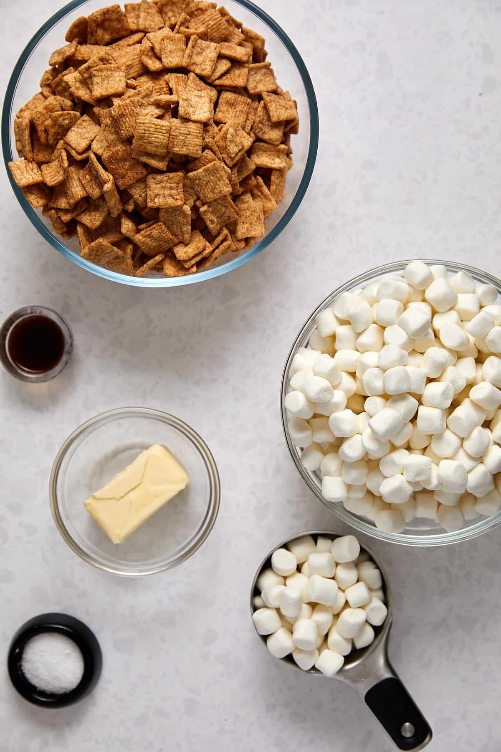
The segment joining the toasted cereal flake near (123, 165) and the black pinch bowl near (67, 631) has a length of 27.8 cm.
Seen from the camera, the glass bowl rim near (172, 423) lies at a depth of 56.0 cm.
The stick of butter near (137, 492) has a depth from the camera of 54.3 cm.
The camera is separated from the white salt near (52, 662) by 55.3 cm.
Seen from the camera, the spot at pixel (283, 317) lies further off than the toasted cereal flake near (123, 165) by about 7.4 cm.
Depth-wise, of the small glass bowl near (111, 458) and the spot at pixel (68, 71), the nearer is the spot at pixel (68, 71).
